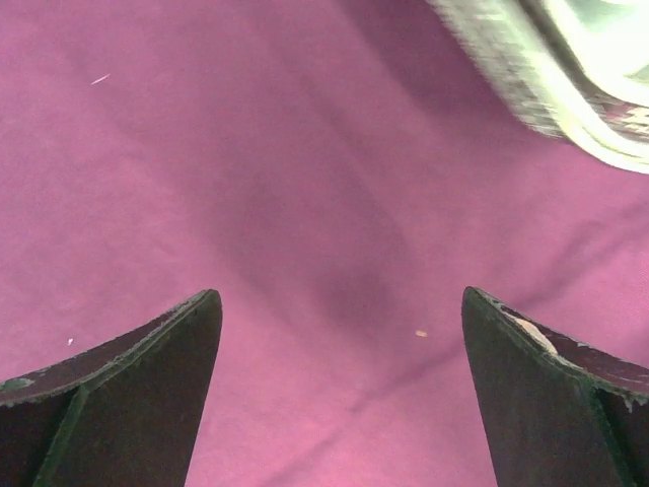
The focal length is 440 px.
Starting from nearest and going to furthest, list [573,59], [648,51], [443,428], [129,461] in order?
1. [129,461]
2. [573,59]
3. [648,51]
4. [443,428]

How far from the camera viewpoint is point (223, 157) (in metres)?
0.195

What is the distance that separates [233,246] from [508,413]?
0.138 m

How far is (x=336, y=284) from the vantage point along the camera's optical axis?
198mm

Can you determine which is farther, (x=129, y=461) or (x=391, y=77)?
(x=391, y=77)

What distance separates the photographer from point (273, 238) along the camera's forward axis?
0.653ft

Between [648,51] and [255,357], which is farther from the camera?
[255,357]

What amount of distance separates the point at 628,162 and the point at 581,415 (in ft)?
0.219

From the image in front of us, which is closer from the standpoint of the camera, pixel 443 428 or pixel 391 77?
pixel 391 77

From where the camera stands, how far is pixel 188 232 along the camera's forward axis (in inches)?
8.14

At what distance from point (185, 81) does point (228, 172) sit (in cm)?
4.2

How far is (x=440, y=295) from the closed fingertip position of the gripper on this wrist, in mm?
61

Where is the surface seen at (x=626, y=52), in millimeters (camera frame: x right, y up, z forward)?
(112, 71, 155)

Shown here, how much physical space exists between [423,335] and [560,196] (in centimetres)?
8.2

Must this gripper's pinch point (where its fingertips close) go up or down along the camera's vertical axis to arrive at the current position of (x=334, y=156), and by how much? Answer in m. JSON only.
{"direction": "up", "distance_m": 0.056}

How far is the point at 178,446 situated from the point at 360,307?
0.342 feet

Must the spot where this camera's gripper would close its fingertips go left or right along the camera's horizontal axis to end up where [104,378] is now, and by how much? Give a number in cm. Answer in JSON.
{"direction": "left", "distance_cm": 4.5}

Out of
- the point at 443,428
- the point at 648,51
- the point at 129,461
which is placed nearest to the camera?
the point at 129,461

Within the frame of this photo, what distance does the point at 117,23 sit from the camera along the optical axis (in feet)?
0.626

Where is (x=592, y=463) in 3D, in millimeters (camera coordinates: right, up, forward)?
(44, -36, 69)

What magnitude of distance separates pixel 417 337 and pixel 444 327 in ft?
0.043

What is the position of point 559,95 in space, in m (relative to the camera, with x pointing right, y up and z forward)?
(0.057, 0.036, 0.103)

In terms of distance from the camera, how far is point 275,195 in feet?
0.638

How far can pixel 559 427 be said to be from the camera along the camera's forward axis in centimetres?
8.0

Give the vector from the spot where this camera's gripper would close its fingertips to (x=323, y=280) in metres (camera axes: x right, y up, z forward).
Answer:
(-0.005, 0.002, 0.050)

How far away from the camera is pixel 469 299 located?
0.454 feet

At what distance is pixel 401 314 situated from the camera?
195 mm
